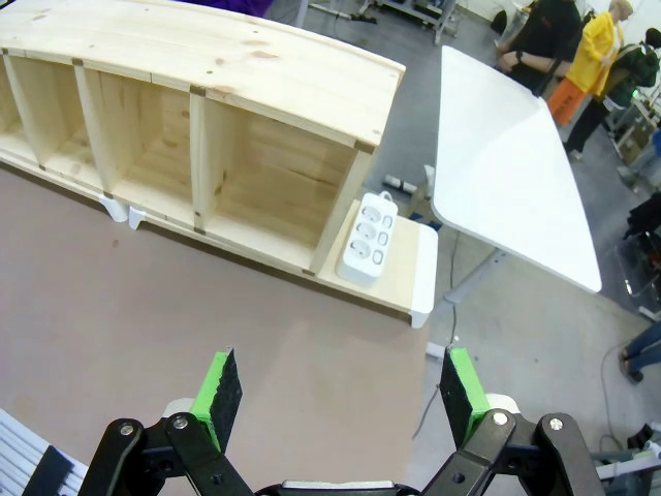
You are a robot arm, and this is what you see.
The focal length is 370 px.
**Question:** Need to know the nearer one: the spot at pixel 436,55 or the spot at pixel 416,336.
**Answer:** the spot at pixel 416,336

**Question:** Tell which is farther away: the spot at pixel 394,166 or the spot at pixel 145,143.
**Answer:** the spot at pixel 394,166

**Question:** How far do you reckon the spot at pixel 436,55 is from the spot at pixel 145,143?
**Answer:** 427.4 cm

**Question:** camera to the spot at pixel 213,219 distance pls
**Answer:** 58.9 cm

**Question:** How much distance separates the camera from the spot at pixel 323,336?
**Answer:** 61.0 cm

